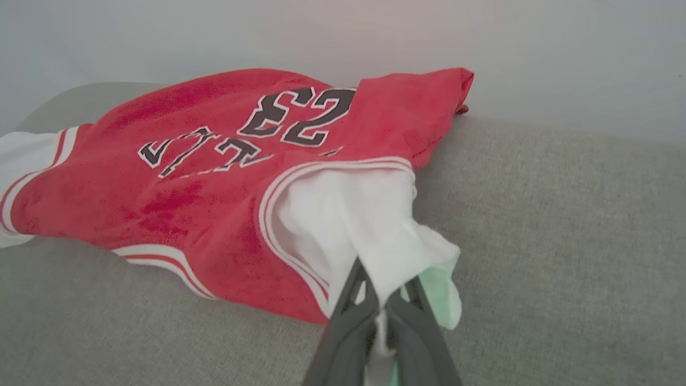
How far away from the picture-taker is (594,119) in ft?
1.167

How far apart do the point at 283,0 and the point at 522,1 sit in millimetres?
250

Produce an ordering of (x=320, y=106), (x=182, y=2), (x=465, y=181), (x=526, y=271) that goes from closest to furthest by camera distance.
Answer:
(x=526, y=271) < (x=465, y=181) < (x=320, y=106) < (x=182, y=2)

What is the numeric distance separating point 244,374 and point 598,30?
0.393m

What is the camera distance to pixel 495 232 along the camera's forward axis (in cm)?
21.2

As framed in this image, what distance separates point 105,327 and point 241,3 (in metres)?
0.363

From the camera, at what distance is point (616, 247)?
0.187 metres

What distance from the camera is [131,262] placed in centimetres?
26.4

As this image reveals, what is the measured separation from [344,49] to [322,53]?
34 millimetres

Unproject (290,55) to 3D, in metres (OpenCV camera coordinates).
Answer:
(-0.068, -0.179, 0.458)

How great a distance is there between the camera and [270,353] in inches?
8.24

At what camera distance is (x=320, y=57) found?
17.31 inches

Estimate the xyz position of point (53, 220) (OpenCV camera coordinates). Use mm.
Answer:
(-220, 21, 276)

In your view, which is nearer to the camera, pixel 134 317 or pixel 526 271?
pixel 526 271

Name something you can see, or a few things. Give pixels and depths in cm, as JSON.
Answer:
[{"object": "pale wall", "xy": [554, 32], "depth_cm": 30.6}]

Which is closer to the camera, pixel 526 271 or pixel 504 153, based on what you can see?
pixel 526 271

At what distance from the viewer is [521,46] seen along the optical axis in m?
0.329

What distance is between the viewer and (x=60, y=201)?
27.2cm
